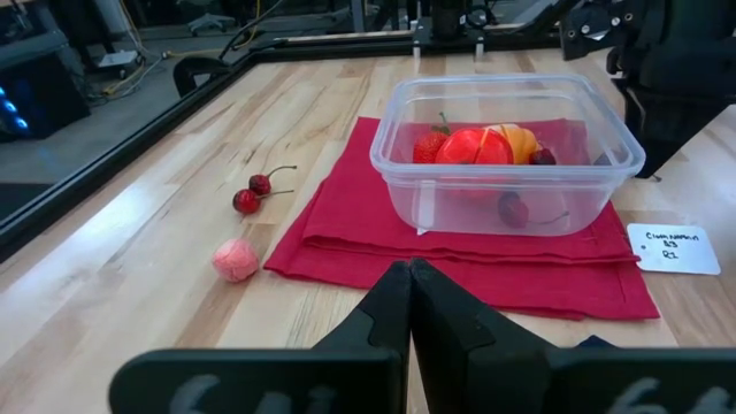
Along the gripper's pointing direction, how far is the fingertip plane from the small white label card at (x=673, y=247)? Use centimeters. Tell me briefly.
13.8 centimetres more.
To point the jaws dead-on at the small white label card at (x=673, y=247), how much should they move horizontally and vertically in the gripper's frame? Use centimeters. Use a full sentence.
It's 20.0 centimetres to the right and 5.7 centimetres down in the gripper's frame.
